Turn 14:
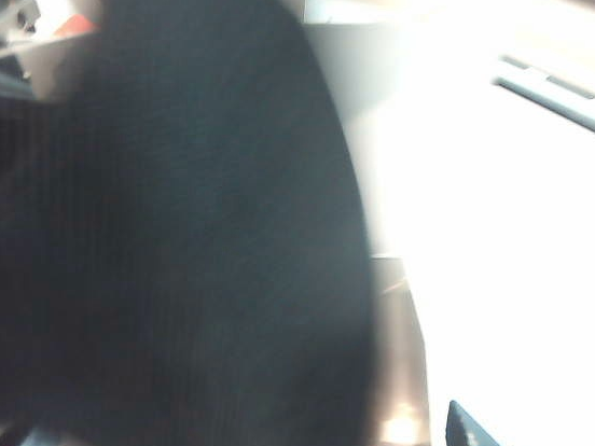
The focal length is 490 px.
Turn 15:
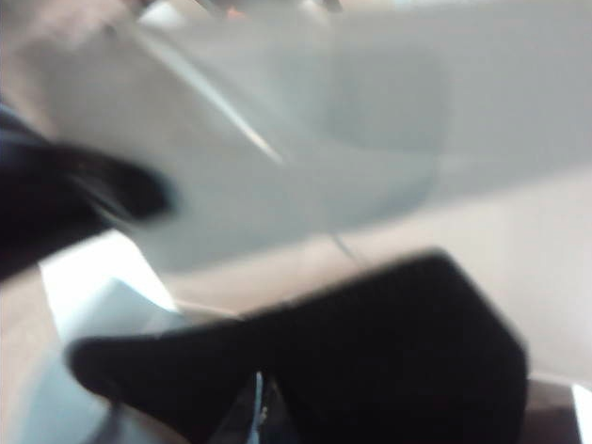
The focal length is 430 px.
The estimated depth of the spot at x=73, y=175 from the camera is 89 mm.
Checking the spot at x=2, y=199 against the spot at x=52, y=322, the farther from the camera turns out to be the spot at x=52, y=322.
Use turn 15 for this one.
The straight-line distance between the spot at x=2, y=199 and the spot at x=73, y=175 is 20 mm.
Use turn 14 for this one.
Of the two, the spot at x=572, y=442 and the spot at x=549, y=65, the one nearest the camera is the spot at x=572, y=442.
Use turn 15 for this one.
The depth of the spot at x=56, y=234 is 100 mm.
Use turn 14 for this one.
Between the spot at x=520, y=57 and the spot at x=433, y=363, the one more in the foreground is the spot at x=433, y=363.
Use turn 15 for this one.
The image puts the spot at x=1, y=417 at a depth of 341 mm.
